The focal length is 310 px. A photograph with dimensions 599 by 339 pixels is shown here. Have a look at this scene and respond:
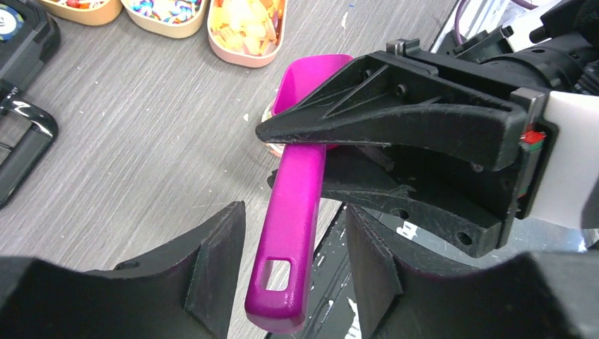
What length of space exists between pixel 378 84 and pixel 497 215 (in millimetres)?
86

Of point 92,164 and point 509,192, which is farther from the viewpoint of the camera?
point 92,164

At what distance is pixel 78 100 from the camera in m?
0.388

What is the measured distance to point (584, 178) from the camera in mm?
115

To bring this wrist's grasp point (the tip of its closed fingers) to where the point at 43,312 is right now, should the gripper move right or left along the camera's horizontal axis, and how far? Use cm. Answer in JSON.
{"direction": "left", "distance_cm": 2.8}

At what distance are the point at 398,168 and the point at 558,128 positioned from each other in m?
0.072

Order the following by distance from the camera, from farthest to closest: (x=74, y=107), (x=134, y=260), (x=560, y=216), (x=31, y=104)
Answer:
(x=74, y=107) > (x=31, y=104) > (x=560, y=216) > (x=134, y=260)

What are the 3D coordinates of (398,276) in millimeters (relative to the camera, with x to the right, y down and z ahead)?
(23, 24, 70)

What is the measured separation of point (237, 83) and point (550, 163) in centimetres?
39.6

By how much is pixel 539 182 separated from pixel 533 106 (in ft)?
0.118

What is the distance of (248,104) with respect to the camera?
1.467 feet

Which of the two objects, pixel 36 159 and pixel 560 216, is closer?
pixel 560 216

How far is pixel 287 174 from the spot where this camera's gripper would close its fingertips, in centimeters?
1.7

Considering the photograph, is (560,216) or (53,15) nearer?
(560,216)

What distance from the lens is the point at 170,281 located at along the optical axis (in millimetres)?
62

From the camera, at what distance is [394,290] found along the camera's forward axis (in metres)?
0.072

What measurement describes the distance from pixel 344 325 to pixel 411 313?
1.458 feet

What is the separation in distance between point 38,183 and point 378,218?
1.516ft

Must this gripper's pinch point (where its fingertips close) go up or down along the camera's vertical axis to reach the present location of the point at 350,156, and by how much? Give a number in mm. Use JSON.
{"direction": "up", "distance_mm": 27}

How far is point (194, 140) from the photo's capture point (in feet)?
1.388

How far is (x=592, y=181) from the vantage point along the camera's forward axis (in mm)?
113

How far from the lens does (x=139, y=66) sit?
1.349 feet

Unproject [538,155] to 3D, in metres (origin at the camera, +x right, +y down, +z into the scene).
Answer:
(0.096, -0.007, 0.121)

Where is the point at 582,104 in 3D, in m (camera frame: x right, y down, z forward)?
(0.101, -0.024, 0.108)

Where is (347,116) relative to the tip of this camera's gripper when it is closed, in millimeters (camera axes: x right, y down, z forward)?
(27, -46, 8)

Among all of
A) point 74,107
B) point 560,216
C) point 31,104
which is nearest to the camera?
point 560,216

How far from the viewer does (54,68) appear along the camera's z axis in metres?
0.384
